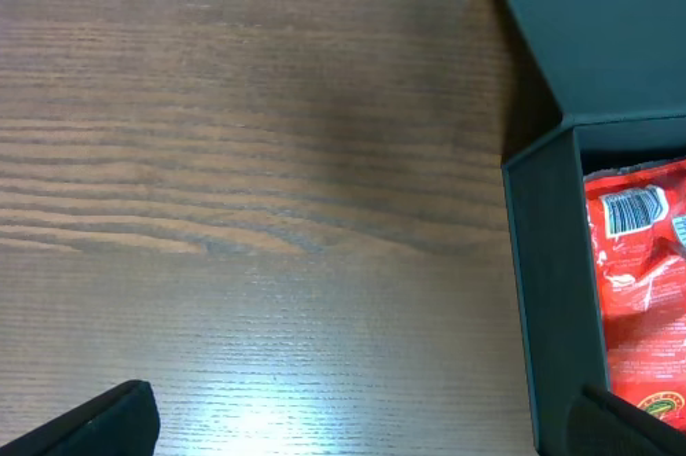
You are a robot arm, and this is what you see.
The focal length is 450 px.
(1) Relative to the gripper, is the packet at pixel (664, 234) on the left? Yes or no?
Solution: no
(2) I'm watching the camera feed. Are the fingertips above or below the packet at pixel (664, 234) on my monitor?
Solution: below
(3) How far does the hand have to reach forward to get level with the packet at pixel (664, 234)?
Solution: 135 mm
